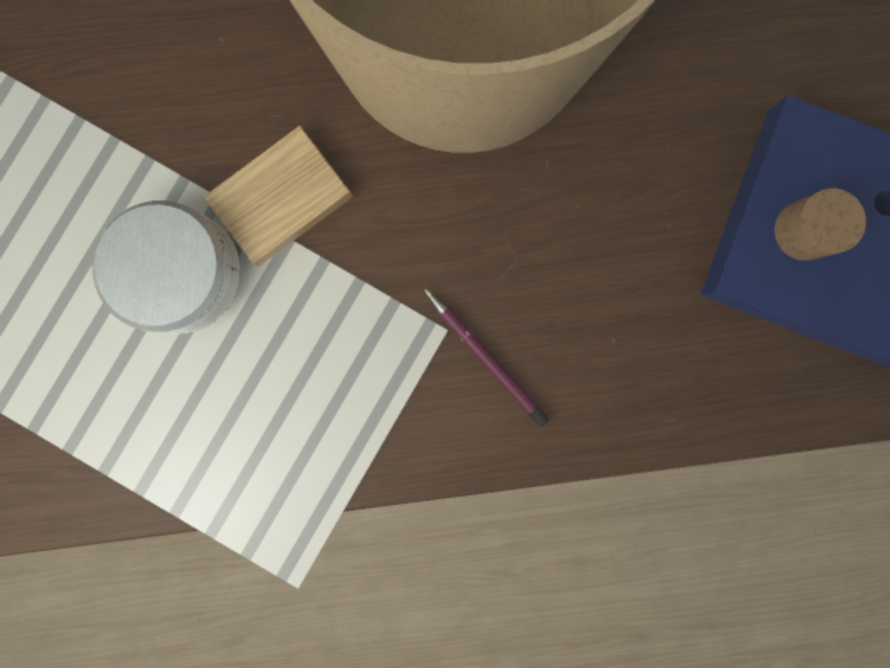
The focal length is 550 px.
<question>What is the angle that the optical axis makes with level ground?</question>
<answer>88°.</answer>
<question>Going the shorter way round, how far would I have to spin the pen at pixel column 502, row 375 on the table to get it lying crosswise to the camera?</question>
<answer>48°.</answer>
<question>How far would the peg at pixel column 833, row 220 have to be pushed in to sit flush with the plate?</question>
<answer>1.0 inches.</answer>
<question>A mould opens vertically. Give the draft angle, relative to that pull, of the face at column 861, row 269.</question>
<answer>90°.</answer>
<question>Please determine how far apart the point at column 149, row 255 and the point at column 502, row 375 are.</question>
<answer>9.5 inches.</answer>
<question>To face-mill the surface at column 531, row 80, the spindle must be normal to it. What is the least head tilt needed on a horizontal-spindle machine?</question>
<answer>6°.</answer>
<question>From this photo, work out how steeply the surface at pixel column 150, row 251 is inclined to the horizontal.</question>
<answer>0°.</answer>
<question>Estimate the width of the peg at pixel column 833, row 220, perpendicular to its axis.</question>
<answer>1.6 inches.</answer>
